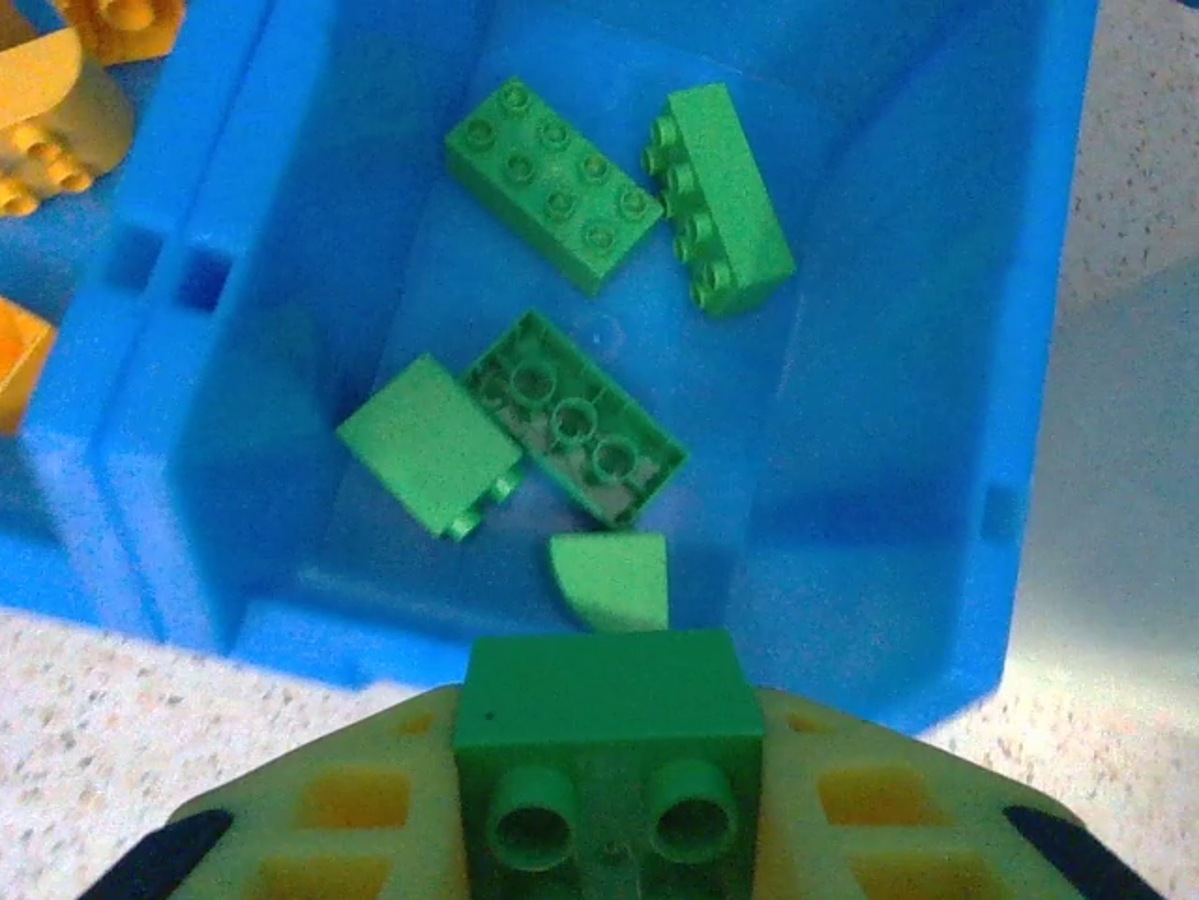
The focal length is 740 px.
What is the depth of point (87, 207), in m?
0.217
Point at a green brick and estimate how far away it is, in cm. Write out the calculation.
Location: (514, 150)
Opposite edges: (470, 115), (627, 253)
Size in the image = √((627 - 470)² + (253 - 115)²) = 209 px
True size ≈ 6.2 cm
Depth = focal length × true size / size in the image = 740 × 6.2 / 209 = 22.0 cm
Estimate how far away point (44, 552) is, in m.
0.155
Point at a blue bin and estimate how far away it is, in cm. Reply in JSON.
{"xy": [838, 520], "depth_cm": 17.7}
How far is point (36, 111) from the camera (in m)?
0.189
